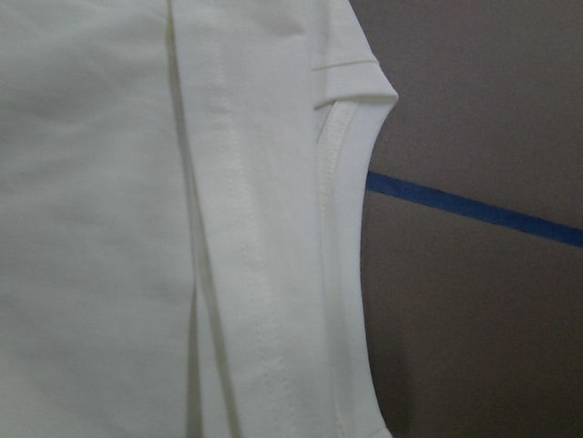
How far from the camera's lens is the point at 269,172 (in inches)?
7.29

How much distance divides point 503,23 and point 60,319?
11.36 inches

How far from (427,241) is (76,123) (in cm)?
16.2

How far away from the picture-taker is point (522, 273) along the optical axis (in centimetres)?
20.5

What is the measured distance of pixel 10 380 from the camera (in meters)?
0.14

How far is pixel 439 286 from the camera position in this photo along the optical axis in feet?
0.63

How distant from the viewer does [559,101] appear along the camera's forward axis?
25.1cm

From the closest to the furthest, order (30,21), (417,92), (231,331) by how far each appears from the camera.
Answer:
(231,331) < (30,21) < (417,92)

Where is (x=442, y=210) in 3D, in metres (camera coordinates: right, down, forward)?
(0.073, -0.004, 0.206)

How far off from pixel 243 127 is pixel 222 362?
100mm

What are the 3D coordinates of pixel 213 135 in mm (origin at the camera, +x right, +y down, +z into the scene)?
(-35, -36, 185)

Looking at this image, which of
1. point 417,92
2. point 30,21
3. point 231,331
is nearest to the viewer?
point 231,331

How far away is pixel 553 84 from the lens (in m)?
0.26

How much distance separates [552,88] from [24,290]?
0.957ft

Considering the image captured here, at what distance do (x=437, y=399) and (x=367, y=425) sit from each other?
34 millimetres

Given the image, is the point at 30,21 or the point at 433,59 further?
the point at 433,59

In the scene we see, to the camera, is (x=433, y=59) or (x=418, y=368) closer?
(x=418, y=368)

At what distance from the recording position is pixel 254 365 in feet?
0.52

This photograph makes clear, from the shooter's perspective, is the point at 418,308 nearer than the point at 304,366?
No

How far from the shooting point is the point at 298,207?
0.18 meters

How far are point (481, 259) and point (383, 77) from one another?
0.341 feet

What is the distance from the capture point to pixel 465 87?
0.24 m

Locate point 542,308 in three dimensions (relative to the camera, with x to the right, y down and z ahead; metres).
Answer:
(0.120, 0.044, 0.201)
